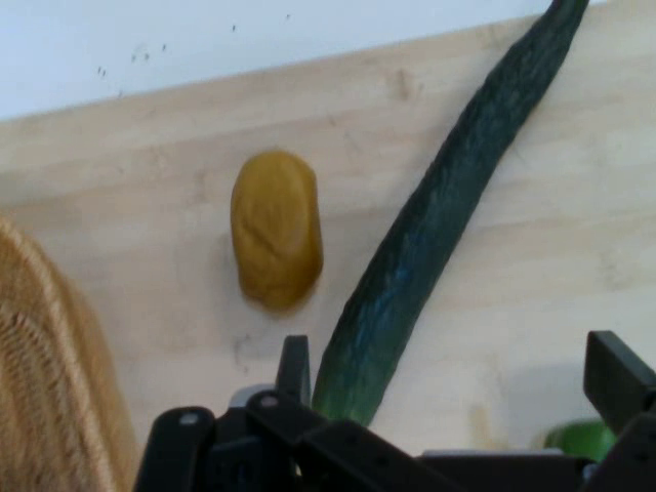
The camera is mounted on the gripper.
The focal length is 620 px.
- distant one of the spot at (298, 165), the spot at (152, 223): The spot at (152, 223)
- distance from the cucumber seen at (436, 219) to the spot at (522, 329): 8.1 cm
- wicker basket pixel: (51, 380)
